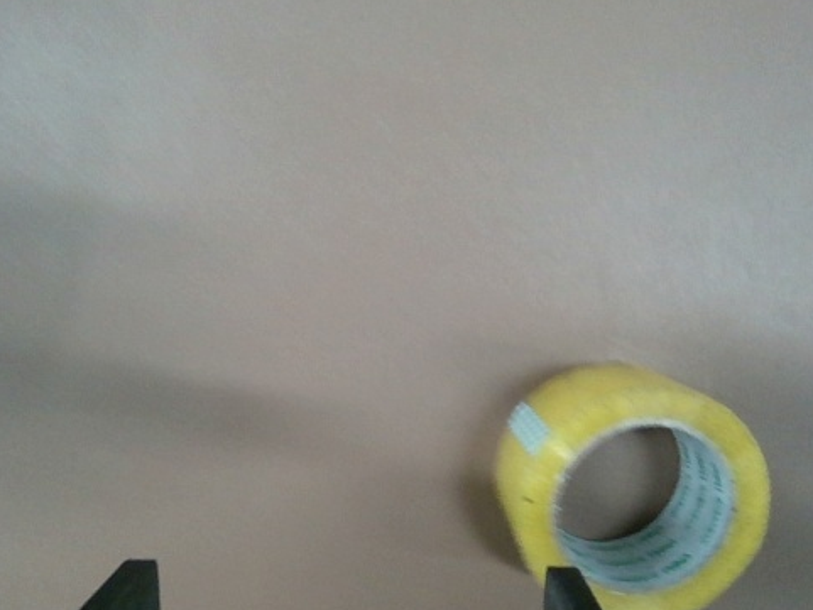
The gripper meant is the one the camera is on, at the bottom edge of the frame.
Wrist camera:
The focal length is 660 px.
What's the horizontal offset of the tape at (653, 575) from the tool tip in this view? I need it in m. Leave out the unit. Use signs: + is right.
+0.127

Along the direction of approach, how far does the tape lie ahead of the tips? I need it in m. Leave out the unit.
0.125

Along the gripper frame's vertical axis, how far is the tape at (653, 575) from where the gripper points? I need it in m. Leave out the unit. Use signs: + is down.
+0.049

